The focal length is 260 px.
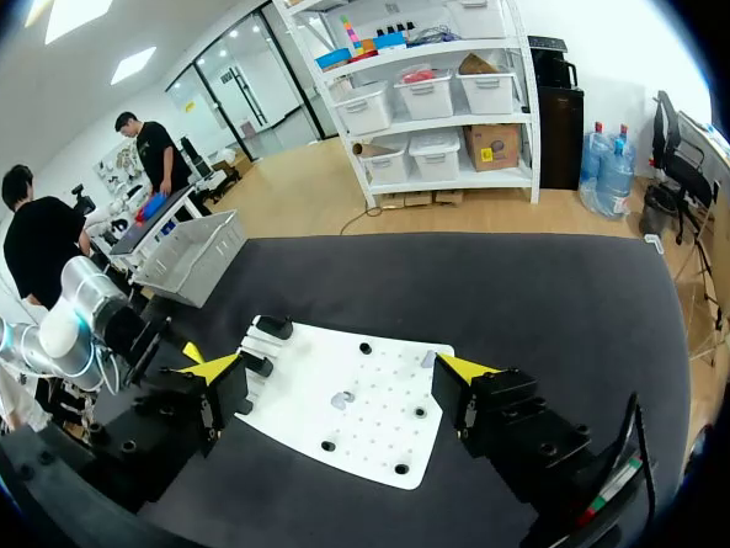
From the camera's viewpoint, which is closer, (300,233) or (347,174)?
(300,233)

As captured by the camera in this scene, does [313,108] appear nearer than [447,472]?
No

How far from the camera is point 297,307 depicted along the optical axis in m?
0.386

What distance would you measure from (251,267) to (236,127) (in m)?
4.239

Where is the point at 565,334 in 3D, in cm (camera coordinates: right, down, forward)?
(22.7, 6.9, 22.3)

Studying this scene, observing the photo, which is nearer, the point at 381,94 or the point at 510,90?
the point at 510,90

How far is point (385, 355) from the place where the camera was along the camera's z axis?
0.285 meters

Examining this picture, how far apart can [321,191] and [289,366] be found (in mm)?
2169

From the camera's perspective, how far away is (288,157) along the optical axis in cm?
334.9

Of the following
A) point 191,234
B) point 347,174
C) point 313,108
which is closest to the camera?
point 191,234

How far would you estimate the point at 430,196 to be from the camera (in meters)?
1.648

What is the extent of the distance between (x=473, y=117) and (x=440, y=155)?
32.4 centimetres

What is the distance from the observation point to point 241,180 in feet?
11.415

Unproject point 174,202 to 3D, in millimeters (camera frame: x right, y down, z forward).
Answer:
(-1218, -457, 1299)

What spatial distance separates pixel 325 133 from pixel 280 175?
1.035 metres

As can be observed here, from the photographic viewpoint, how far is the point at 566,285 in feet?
0.843

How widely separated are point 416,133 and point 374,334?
1.642 metres

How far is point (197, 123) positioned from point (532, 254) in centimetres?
504.2

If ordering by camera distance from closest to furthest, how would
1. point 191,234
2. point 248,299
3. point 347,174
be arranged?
1. point 248,299
2. point 191,234
3. point 347,174

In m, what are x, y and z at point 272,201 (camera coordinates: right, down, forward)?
(-0.953, -0.757, 2.518)

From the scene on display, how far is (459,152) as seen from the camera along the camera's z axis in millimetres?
1643

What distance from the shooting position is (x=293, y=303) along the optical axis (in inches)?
15.51

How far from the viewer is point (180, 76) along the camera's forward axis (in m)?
2.493
